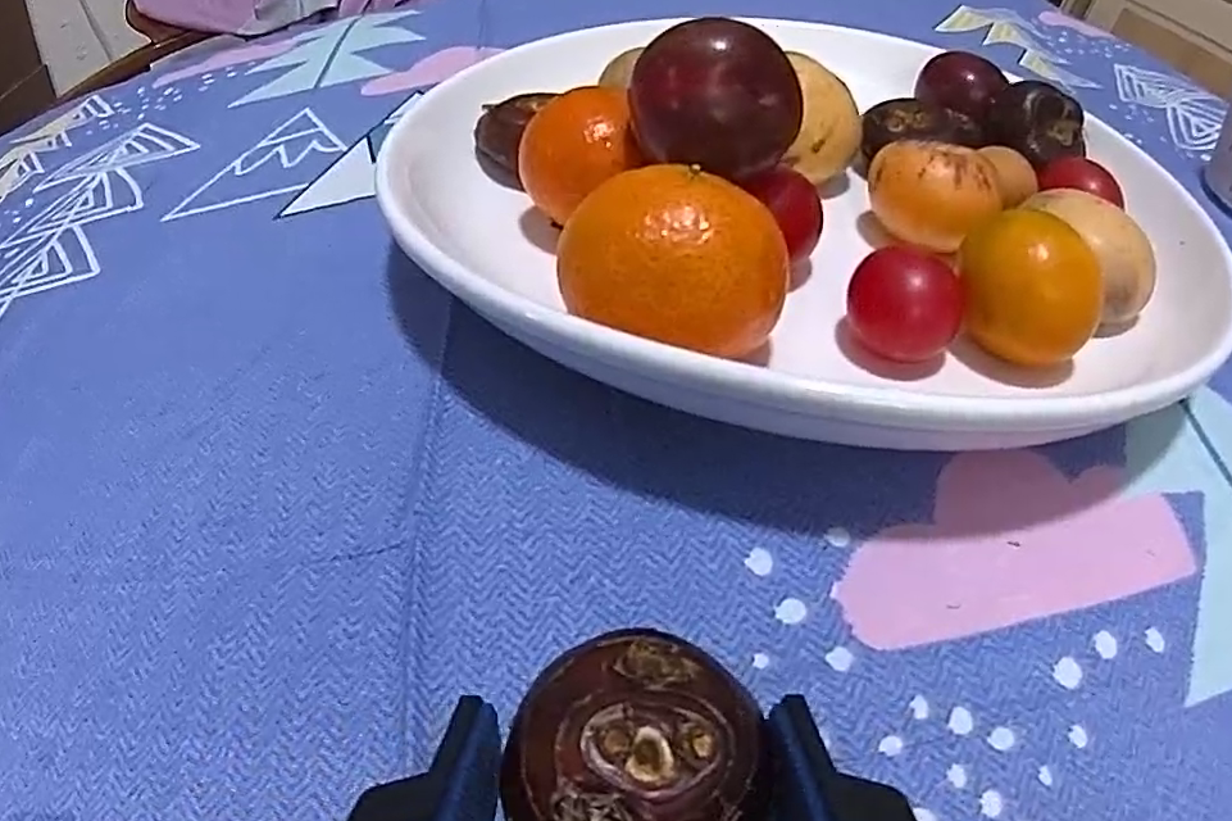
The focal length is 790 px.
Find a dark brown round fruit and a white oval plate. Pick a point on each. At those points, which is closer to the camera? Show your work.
Dark brown round fruit: pixel (630, 776), depth ≈ 10.1 cm
White oval plate: pixel (815, 394), depth ≈ 12.5 cm
Comparison: 10.1 < 12.5
Closer to the camera: dark brown round fruit
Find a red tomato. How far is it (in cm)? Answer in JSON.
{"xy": [900, 290], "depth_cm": 15.9}
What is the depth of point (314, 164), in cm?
27.3
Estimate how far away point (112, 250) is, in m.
0.25
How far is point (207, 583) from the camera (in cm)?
14.8
